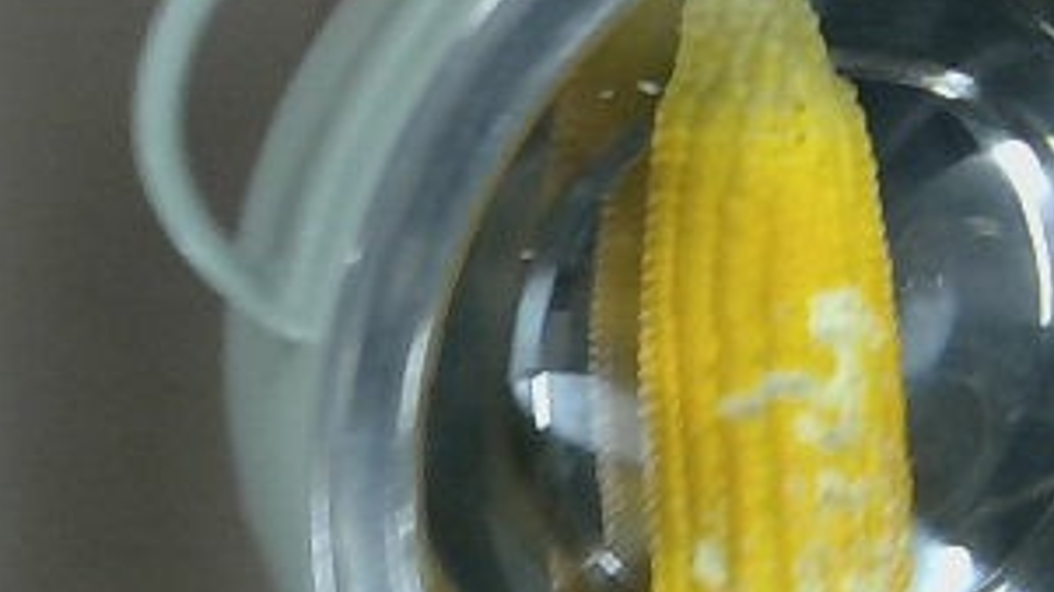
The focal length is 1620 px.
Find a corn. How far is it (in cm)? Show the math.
Position in the image: (765, 355)
Edges: (647, 413), (902, 398)
Apparent size = √((902 − 647)² + (413 − 398)²) = 255 px
Real size ≈ 4.5 cm
Depth = focal length × real size / apparent size = 1620 × 4.5 / 255 = 28.6 cm
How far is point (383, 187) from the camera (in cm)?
23.4
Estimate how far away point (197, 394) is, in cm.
37.1
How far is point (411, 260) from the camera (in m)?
0.239
